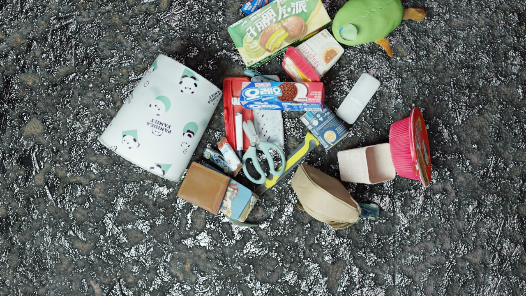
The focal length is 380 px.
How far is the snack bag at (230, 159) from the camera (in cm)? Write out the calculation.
Opposite edges: (220, 140), (238, 171)
Physical size parallel to the image plane ~ 9.3 cm
Size in the image = sqrt((238 - 220)**2 + (171 - 140)**2) = 36 px
Distance from the camera = focal length * physical size / size in the image = 380 * 9.3 / 36 = 98.2 cm
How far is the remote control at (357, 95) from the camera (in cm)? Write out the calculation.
Opposite edges: (373, 76), (343, 120)
Physical size parallel to the image plane ~ 13.9 cm
Size in the image = sqrt((373 - 343)**2 + (120 - 76)**2) = 53 px
Distance from the camera = focal length * physical size / size in the image = 380 * 13.9 / 53 = 99.7 cm
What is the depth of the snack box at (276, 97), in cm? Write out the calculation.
Opposite edges: (240, 95), (324, 96)
Physical size parallel to the image plane ~ 21.0 cm
Size in the image = sqrt((324 - 240)**2 + (96 - 95)**2) = 84 px
Distance from the camera = focal length * physical size / size in the image = 380 * 21.0 / 84 = 95.0 cm
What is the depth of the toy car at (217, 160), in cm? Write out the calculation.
Opposite edges: (203, 151), (231, 172)
Physical size parallel to the image plane ~ 9.6 cm
Size in the image = sqrt((231 - 203)**2 + (172 - 151)**2) = 35 px
Distance from the camera = focal length * physical size / size in the image = 380 * 9.6 / 35 = 104.2 cm
